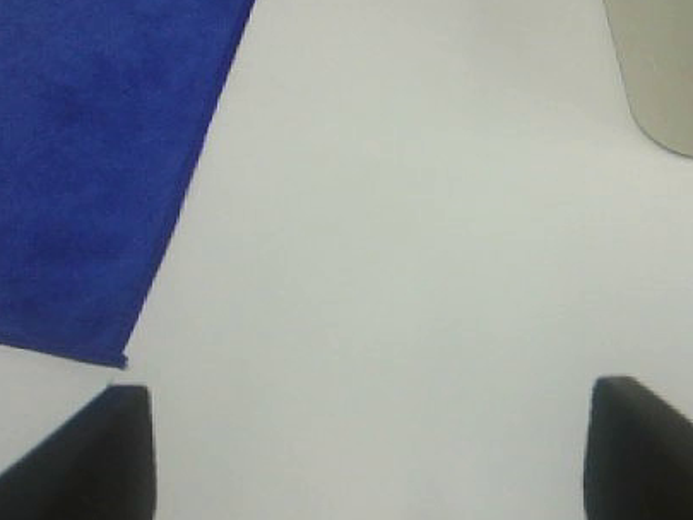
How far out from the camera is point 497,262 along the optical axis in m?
0.38

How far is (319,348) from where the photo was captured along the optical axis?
36.1 cm

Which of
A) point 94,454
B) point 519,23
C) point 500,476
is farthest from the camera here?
point 519,23

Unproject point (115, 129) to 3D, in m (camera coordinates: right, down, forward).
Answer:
(-0.110, -0.062, 0.408)

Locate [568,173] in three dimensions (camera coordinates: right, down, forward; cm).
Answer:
(10.4, -4.1, 39.8)

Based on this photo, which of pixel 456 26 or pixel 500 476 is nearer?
pixel 500 476

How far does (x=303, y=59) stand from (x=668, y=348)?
224 mm

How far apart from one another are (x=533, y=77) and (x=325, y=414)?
0.664ft

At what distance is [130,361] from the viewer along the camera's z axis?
35.4 cm

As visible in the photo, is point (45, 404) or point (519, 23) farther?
point (519, 23)

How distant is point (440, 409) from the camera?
0.35 meters

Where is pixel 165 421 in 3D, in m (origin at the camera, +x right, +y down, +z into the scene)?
(-0.071, 0.063, 0.342)

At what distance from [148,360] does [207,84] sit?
146mm

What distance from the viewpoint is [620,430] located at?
4.22 inches

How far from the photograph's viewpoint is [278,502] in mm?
329

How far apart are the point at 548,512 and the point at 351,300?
11.6cm

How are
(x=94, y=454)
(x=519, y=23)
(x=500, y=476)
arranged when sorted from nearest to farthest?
(x=94, y=454)
(x=500, y=476)
(x=519, y=23)

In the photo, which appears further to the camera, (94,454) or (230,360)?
(230,360)

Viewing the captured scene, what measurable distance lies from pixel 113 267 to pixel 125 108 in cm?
8.6

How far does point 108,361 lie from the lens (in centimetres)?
35.4

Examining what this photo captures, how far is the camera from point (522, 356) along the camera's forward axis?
0.36 m

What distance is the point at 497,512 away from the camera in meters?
0.33

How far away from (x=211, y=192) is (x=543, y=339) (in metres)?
0.16
